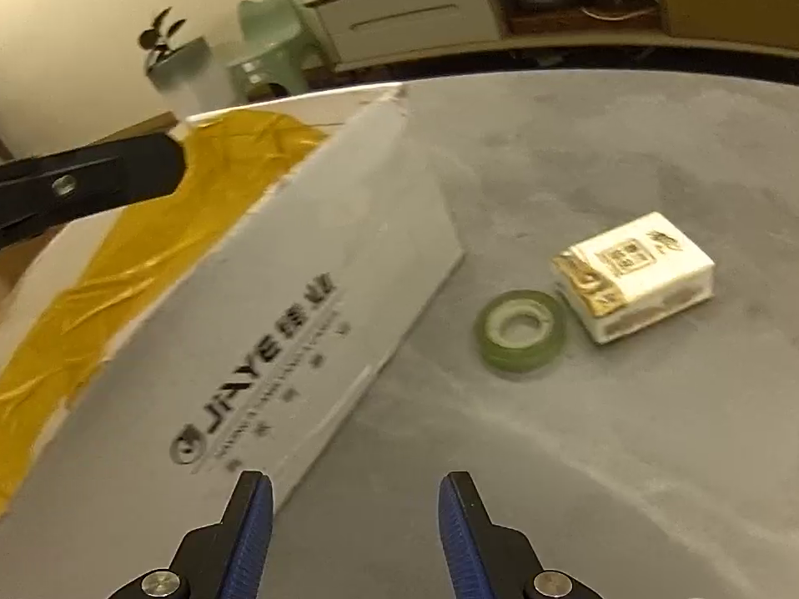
<question>The green tape roll — how wide is it in reality? Give it in cm.</question>
<answer>4.7cm</answer>
<question>Of the box at (640, 272) and the green tape roll, which one is farther from the camera?</question>
<answer>the green tape roll</answer>
<question>dist the box at (640, 272) to the green tape roll at (520, 329)? Give it in cm.</question>
<answer>7.1cm</answer>
